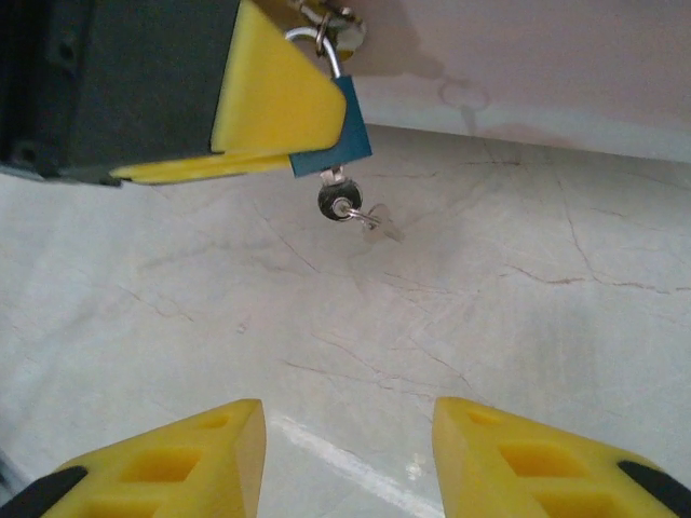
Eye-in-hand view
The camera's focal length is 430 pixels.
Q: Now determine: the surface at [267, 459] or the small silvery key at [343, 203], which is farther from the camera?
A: surface at [267, 459]
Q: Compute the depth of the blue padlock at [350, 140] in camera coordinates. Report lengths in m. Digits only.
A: 0.123
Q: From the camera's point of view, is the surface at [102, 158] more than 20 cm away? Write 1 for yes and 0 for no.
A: 0
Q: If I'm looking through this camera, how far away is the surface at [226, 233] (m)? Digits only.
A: 0.249
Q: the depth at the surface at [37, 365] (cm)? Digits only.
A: 30.9
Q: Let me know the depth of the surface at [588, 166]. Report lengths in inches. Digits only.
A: 6.7
